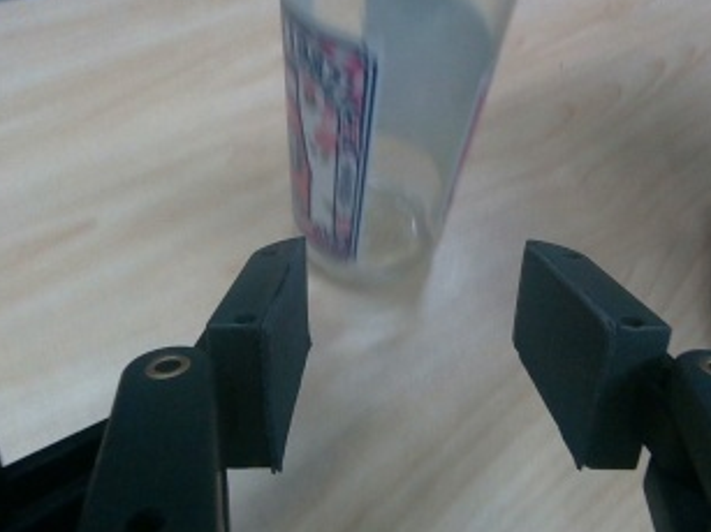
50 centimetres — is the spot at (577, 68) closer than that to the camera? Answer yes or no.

Yes.

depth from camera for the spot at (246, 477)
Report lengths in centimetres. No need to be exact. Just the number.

16

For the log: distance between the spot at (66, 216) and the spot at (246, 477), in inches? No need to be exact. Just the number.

5

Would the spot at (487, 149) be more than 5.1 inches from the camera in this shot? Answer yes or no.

Yes.

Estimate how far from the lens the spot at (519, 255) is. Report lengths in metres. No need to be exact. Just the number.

0.22

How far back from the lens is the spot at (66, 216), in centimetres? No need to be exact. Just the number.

22

